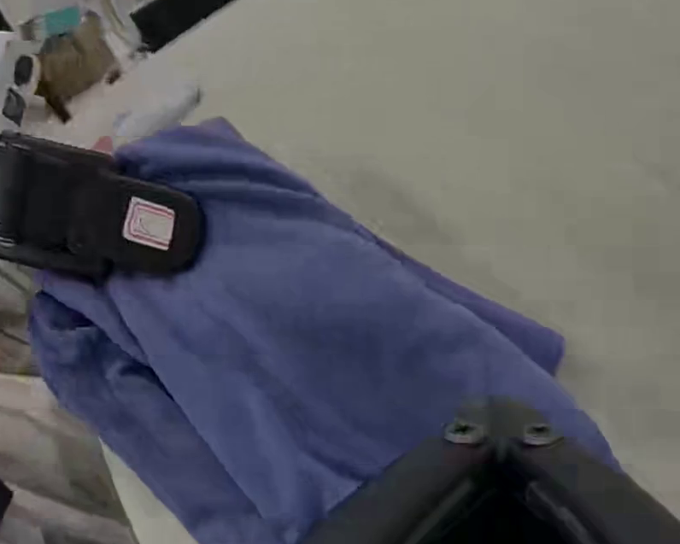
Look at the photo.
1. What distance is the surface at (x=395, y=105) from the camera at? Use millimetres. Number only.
400
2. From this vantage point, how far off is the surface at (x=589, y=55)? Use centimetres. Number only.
34.9
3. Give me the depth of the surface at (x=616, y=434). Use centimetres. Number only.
18.8
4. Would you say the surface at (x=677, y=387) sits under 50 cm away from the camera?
Yep.
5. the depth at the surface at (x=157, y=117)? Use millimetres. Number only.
572
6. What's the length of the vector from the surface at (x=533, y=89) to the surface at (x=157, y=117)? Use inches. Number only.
17.7
